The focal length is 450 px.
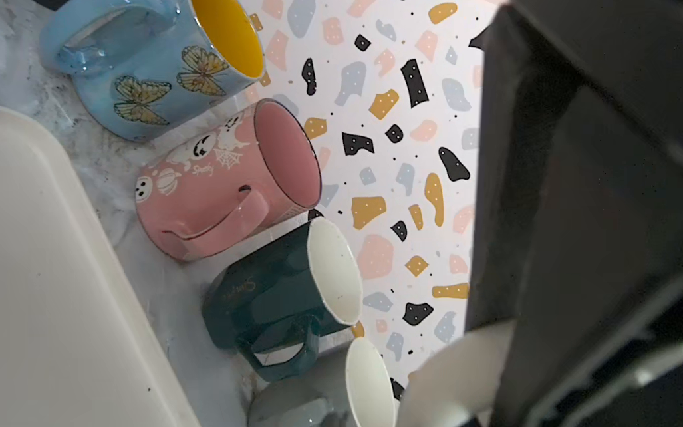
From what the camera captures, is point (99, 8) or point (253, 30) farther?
point (253, 30)

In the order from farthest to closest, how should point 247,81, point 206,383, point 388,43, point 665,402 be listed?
point 388,43
point 206,383
point 247,81
point 665,402

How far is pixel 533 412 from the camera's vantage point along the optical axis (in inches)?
2.70

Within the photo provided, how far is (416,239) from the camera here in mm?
599

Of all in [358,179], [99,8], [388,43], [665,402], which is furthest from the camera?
[358,179]

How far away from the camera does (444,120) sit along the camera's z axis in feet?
1.796

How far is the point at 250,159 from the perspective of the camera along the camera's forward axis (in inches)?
12.52

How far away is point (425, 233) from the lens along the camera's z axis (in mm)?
593

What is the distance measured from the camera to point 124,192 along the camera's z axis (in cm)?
36.3

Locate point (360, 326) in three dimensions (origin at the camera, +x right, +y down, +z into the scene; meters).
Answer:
(0.032, 0.147, 0.651)

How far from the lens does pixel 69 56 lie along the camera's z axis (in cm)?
31.8

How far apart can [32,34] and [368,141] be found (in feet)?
1.153

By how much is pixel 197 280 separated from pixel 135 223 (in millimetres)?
67

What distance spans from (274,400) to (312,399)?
39 mm

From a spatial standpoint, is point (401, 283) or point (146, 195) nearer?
point (146, 195)

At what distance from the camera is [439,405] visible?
8.9 cm

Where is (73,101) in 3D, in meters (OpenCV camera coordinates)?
(-0.190, -0.078, 0.350)

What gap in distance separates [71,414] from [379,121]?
414mm

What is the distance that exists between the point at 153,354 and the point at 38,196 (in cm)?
11.7

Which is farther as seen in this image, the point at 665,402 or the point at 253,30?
the point at 253,30

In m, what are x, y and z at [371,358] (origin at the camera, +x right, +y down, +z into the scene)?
(0.030, 0.118, 0.405)

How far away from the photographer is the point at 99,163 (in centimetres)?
35.3

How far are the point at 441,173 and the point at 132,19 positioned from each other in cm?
37.7
